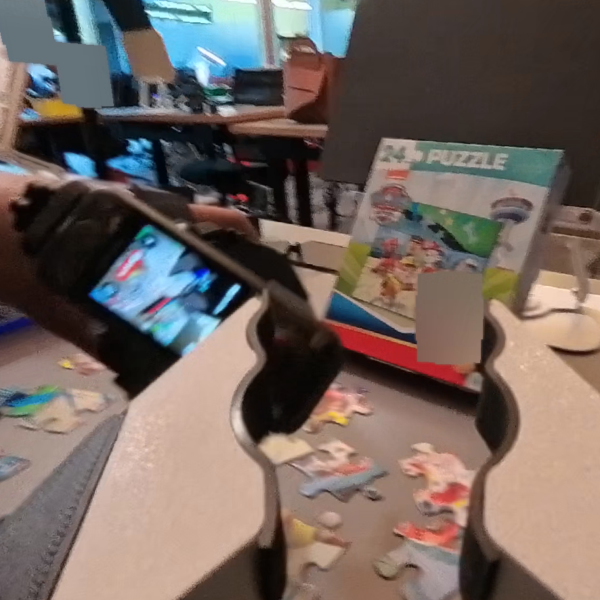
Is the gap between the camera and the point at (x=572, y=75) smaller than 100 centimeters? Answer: yes
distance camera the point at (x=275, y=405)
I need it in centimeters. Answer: 18.3 centimeters
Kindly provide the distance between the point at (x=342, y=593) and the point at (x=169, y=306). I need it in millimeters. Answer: 192 millimeters
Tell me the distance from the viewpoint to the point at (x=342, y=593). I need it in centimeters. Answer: 28.4 centimeters
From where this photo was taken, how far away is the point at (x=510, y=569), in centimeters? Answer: 6.3 centimeters
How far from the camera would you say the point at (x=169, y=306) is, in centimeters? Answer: 19.7 centimeters
